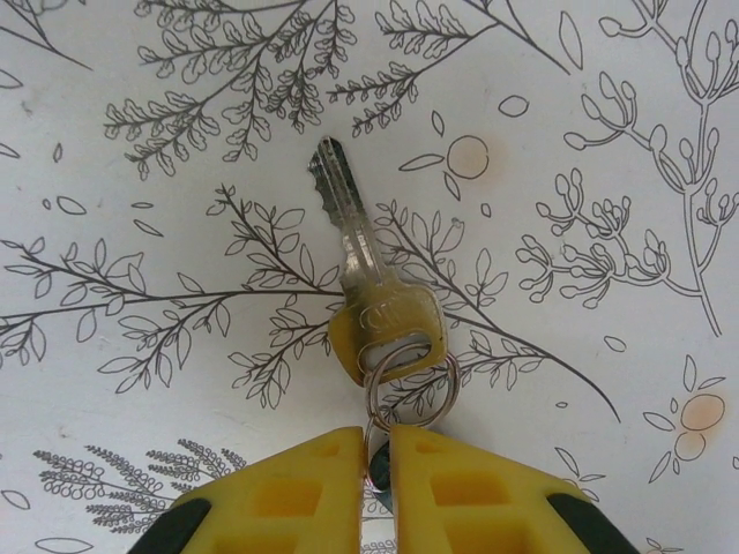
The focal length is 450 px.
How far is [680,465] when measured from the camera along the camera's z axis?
12.1 centimetres

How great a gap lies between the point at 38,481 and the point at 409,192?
0.10 m

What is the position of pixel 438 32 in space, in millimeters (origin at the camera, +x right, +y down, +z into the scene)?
(13, -47, 87)

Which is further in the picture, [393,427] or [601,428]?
[601,428]

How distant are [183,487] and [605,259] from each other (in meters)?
0.11

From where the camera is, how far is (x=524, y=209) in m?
0.10

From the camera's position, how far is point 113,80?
8.0 cm

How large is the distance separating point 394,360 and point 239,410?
36 mm

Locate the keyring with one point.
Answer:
(450, 390)

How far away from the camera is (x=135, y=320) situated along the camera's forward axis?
0.298ft

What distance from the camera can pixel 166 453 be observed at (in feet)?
0.32

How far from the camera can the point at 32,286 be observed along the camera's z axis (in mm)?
86

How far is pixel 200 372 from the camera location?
0.10 metres

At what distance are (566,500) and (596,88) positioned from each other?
8.0cm

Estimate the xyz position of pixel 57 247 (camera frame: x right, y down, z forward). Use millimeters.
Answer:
(-60, -6, 85)

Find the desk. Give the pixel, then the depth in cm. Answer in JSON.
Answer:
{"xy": [139, 92], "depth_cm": 8.1}

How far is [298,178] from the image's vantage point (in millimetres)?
89

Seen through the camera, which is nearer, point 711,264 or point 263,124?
point 263,124
